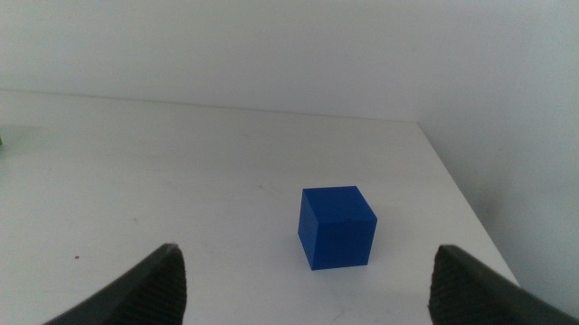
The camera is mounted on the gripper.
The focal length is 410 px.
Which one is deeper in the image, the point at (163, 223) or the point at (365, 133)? the point at (365, 133)
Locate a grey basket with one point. I'd need a view that shows the grey basket, and this one doesn't.
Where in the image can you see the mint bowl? This image doesn't seem to have a mint bowl in it.
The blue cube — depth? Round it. about 0.33 metres
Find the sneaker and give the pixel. There isn't a sneaker in this view.
